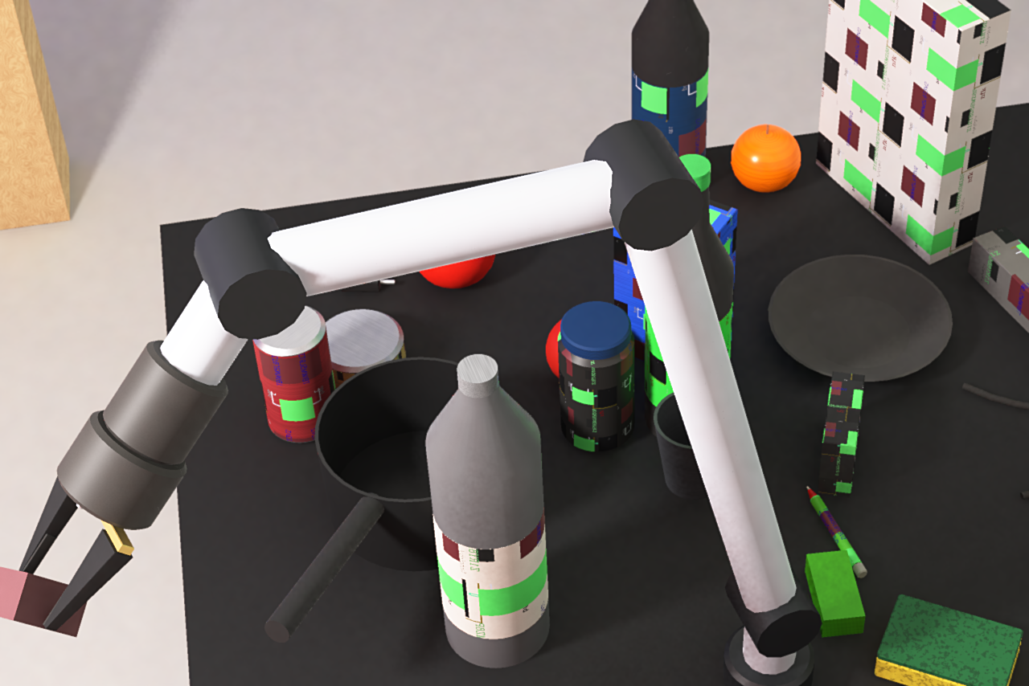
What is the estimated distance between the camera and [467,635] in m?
1.669

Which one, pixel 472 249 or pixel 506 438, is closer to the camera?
pixel 472 249

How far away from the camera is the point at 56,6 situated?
3.532 metres

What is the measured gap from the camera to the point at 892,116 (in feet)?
6.443

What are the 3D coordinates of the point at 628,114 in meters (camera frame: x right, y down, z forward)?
(0.182, -0.365, 3.254)

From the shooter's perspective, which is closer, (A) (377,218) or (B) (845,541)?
(A) (377,218)

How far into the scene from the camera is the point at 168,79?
337.1 cm

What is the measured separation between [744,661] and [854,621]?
0.359 feet

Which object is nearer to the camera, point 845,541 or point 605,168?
point 605,168

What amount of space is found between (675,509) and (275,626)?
40.3cm

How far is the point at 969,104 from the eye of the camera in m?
1.884

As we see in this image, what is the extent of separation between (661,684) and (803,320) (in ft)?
1.458

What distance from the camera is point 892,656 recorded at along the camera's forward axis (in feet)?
5.397

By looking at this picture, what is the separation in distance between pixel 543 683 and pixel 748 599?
0.209m

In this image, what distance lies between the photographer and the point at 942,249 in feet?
6.583

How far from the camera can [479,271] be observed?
1.981 m

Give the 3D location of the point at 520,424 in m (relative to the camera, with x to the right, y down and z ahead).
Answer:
(0.005, 0.061, 1.533)
